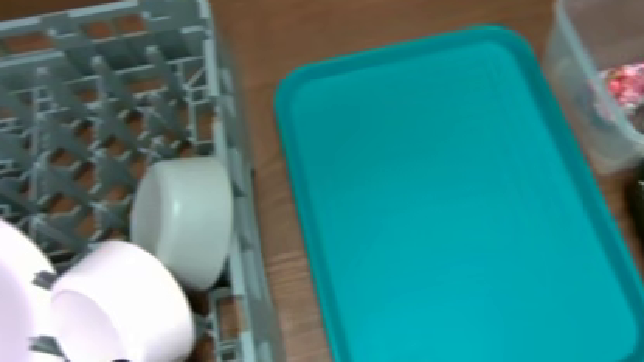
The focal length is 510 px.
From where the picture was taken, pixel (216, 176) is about 42.6 centimeters away.
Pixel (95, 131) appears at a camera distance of 56.3 centimeters.
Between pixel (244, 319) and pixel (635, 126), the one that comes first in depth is pixel (244, 319).
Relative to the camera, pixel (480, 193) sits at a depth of 51.3 centimeters.
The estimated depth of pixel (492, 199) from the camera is 50.9 centimeters.
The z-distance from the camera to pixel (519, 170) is 51.9 centimeters.
